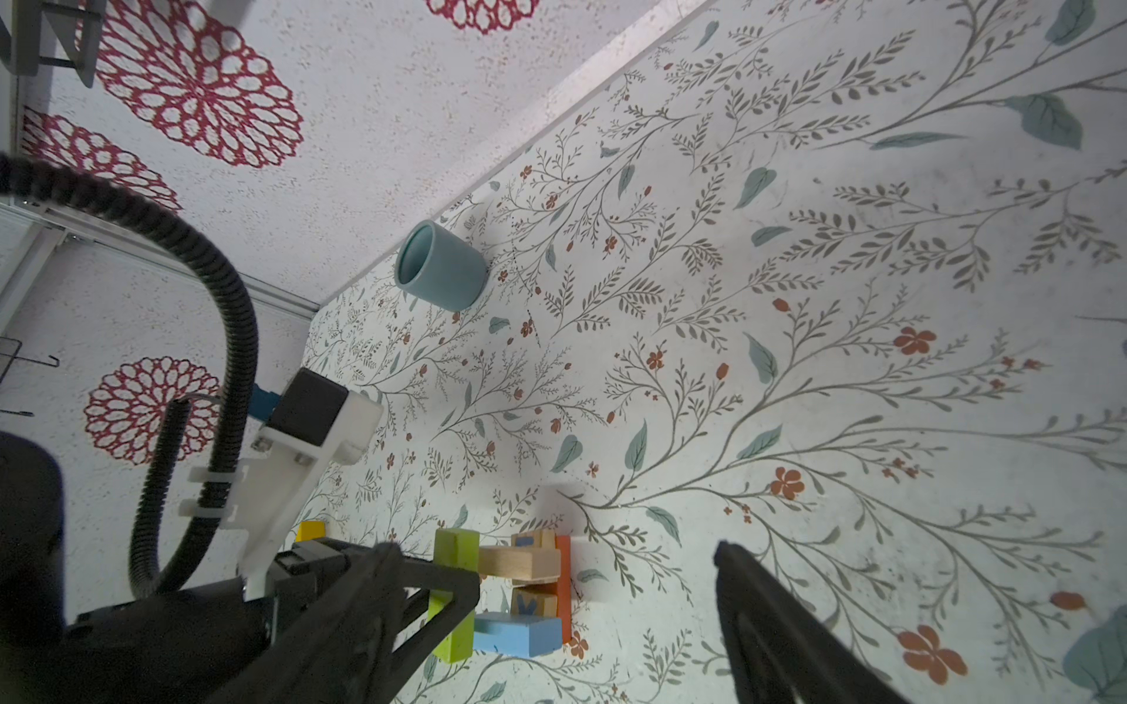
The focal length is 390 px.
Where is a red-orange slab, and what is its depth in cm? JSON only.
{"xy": [563, 585], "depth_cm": 26.6}
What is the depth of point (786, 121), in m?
0.274
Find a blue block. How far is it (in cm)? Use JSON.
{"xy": [518, 633], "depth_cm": 21.8}
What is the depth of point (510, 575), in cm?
23.3
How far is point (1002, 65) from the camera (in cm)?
20.6
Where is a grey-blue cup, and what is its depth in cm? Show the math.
Pixel: (439, 268)
Endpoints: (402, 246), (479, 294)
Size in pixels = √((479 - 402)² + (294 - 246)²) = 91 px
True size ≈ 10.2 cm
Depth = focal length × true size / size in pixels = 390 × 10.2 / 91 = 43.7 cm
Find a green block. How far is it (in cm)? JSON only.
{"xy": [457, 548], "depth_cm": 23.1}
